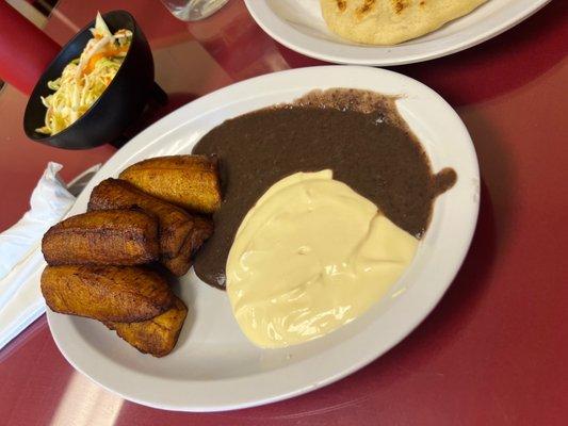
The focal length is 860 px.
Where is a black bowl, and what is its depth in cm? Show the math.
Location: (110, 100)
Edges: (48, 144), (146, 41)
Size in pixels = √((146 − 48)² + (144 − 41)²) = 142 px
True size ≈ 10.6 cm
Distance = focal length × true size / size in pixels = 860 × 10.6 / 142 = 64.2 cm
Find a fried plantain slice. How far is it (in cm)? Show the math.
Location: (106, 292)
Edges: (42, 287), (173, 297)
Size in pixels = √((173 − 42)² + (297 − 287)²) = 131 px
True size ≈ 8.1 cm
Distance = focal length × true size / size in pixels = 860 × 8.1 / 131 = 53.2 cm
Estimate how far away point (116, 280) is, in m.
0.53
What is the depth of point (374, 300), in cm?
47.4
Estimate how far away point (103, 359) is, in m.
0.54
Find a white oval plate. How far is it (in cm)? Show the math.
Location: (210, 315)
Edges: (117, 392), (459, 120)
Size in pixels = √((459 − 117)² + (392 − 120)²) = 437 px
True size ≈ 25.8 cm
Distance = focal length × true size / size in pixels = 860 × 25.8 / 437 = 50.8 cm
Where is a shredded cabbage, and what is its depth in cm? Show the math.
Location: (85, 78)
Edges: (45, 133), (119, 30)
Size in pixels = √((119 − 45)² + (133 − 30)²) = 127 px
True size ≈ 9.9 cm
Distance = focal length × true size / size in pixels = 860 × 9.9 / 127 = 67.0 cm
